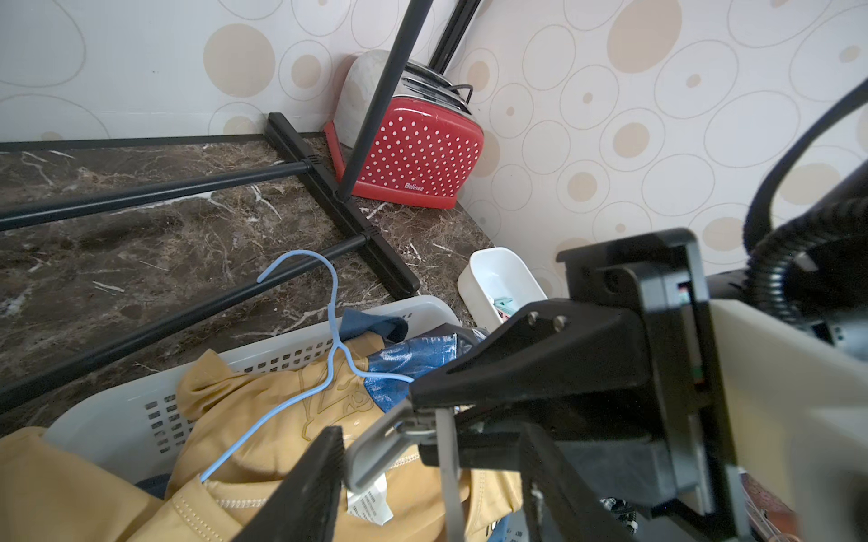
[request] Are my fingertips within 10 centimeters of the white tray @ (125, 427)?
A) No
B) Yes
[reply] A) No
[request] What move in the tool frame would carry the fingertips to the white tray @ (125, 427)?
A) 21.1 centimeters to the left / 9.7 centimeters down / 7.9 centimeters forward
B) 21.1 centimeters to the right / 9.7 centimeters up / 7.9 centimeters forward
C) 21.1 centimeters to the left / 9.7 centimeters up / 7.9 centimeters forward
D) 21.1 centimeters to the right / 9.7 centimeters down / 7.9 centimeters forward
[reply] A) 21.1 centimeters to the left / 9.7 centimeters down / 7.9 centimeters forward
